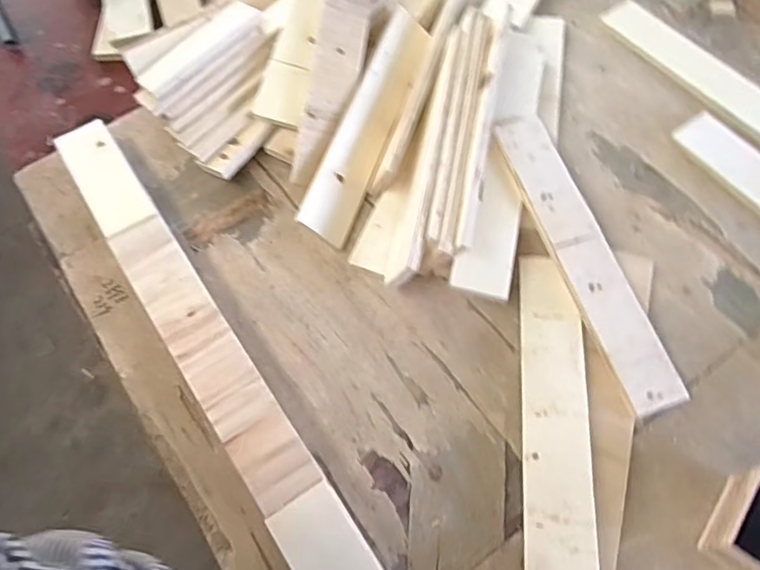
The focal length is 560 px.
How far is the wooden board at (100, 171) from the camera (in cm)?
76.8
